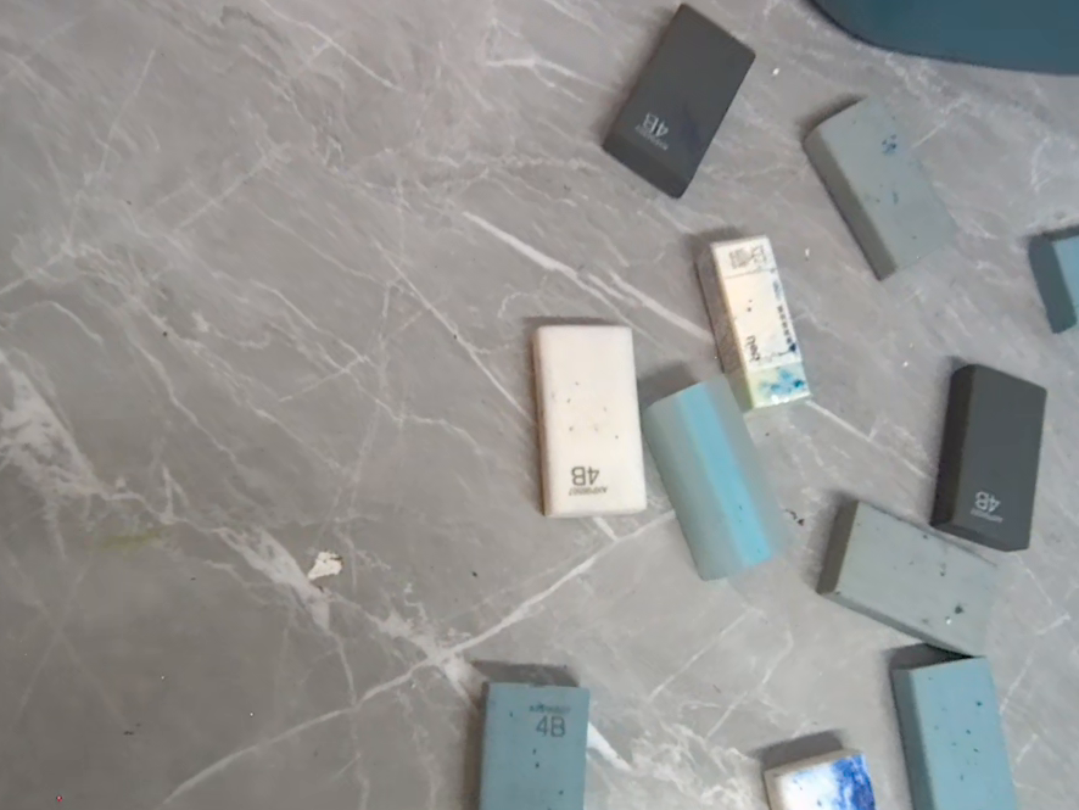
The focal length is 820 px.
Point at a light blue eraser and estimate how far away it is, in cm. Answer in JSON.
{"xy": [951, 731], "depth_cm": 21.1}
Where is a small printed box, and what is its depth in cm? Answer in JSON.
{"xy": [756, 340], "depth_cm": 21.2}
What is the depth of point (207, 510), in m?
0.188
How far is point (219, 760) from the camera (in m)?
0.181
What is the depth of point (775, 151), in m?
0.235
